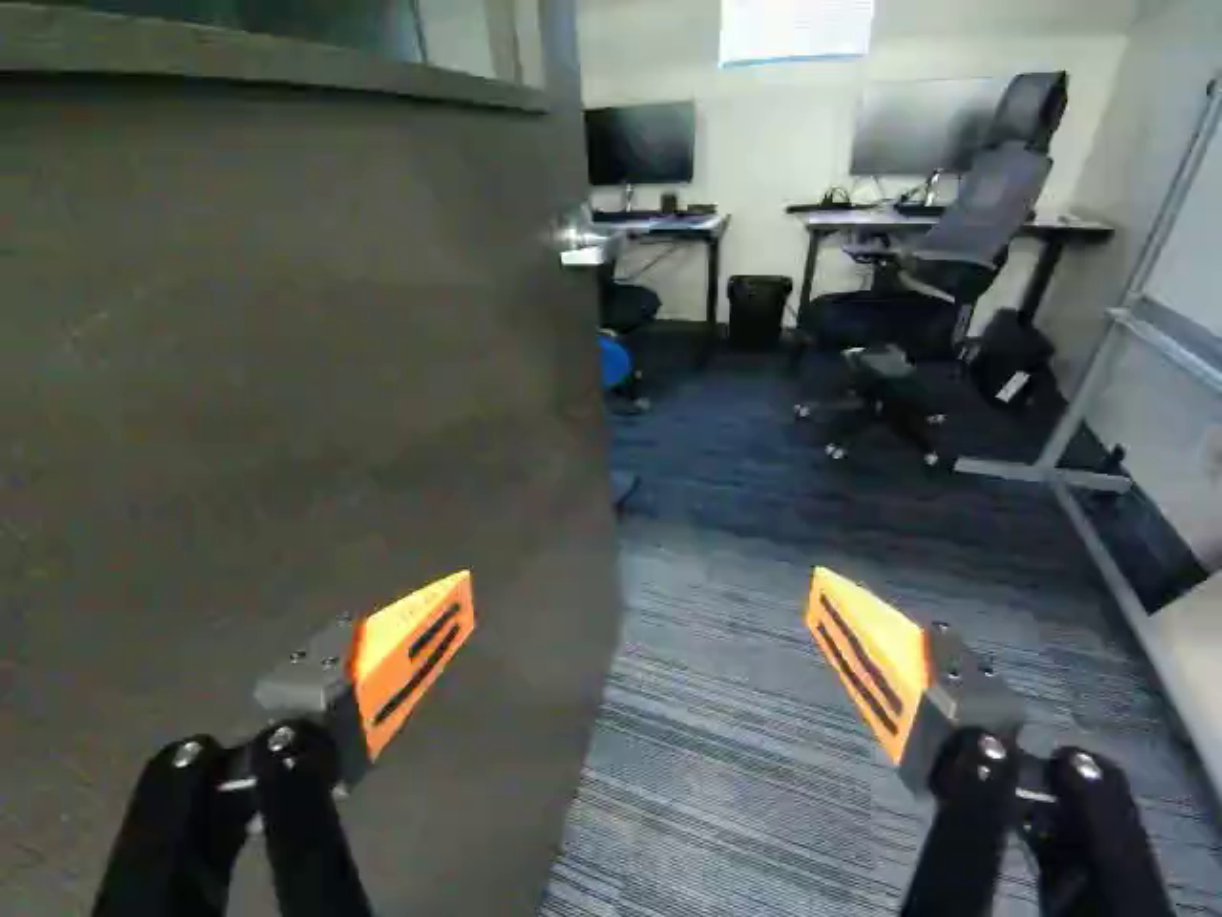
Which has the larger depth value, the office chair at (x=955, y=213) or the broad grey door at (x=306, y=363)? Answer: the office chair
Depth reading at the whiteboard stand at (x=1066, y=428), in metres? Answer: ~1.49 meters
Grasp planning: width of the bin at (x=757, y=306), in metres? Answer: ~0.32 meters
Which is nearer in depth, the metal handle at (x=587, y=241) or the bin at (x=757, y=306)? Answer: the metal handle
